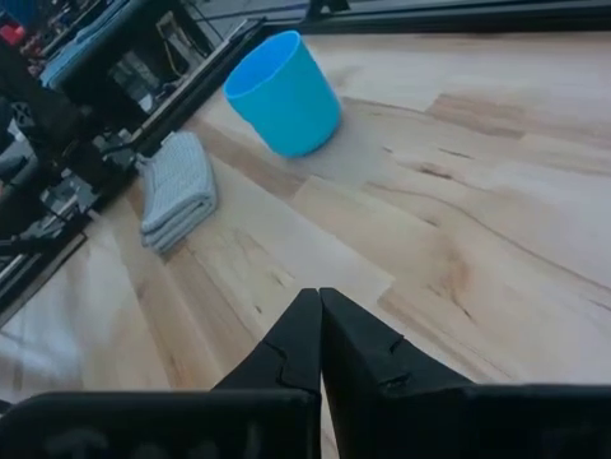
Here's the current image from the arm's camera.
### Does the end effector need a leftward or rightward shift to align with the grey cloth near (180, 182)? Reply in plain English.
Left for the grey cloth near (180, 182).

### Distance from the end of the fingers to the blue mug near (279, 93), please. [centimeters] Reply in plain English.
Roughly 28.2 centimeters.

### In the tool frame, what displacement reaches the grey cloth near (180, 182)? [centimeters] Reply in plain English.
The gripper should go 12.8 centimeters left, 6.4 centimeters down and 39.3 centimeters forward.

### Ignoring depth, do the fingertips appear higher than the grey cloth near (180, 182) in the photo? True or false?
False.

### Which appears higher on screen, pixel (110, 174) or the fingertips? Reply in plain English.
In the frame, pixel (110, 174) appears higher than the fingertips.

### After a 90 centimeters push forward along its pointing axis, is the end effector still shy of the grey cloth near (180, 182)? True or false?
False.

